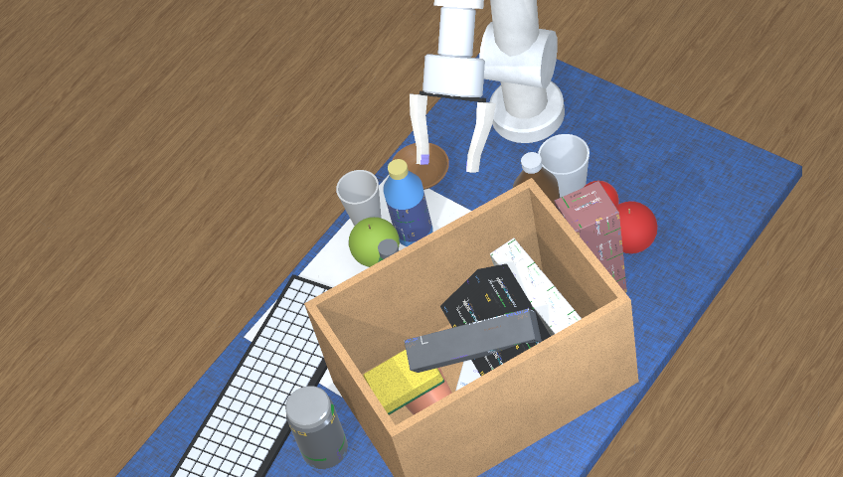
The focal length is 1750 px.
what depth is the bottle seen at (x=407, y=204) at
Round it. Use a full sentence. The range from the camera to the bottle seen at (x=407, y=204) is 2.7 metres.
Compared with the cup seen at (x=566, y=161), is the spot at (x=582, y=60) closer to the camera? no
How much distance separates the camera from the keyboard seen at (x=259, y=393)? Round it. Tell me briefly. The depth of the keyboard seen at (x=259, y=393) is 2.6 metres.
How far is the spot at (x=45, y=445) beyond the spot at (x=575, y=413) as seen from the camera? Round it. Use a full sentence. Compared with the spot at (x=575, y=413), the spot at (x=45, y=445) is farther from the lens by 1.1 metres.
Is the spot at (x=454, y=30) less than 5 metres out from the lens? yes
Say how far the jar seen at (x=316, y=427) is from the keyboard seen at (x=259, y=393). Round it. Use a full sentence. The jar seen at (x=316, y=427) and the keyboard seen at (x=259, y=393) are 0.2 metres apart.
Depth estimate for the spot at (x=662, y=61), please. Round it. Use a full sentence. The camera is separated from the spot at (x=662, y=61) by 4.0 metres.
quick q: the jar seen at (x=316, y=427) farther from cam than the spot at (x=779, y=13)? no
